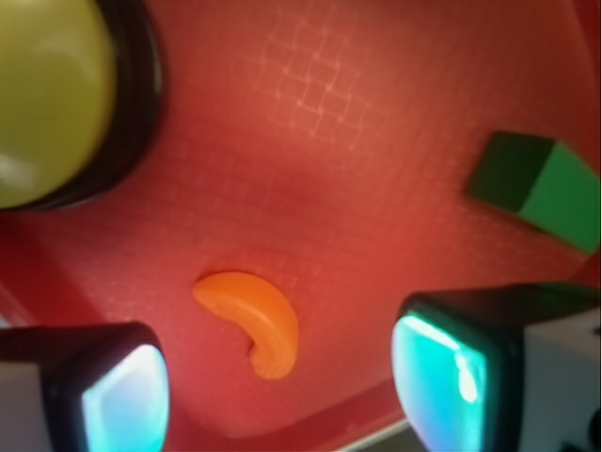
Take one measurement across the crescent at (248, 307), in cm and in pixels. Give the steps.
True size ≈ 5.7 cm
Opposite edges: (219, 272), (295, 365)
Size in pixels = √((295 - 219)² + (365 - 272)²) = 120 px
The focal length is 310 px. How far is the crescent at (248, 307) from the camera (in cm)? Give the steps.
Distance from the camera = focal length · true size / size in pixels = 310 · 5.7 / 120 = 14.7 cm
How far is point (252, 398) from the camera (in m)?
0.173
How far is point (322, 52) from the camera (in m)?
0.119
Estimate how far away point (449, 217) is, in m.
0.152
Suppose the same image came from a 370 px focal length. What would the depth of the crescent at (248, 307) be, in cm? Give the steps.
Distance from the camera = focal length · true size / size in pixels = 370 · 5.7 / 120 = 17.6 cm
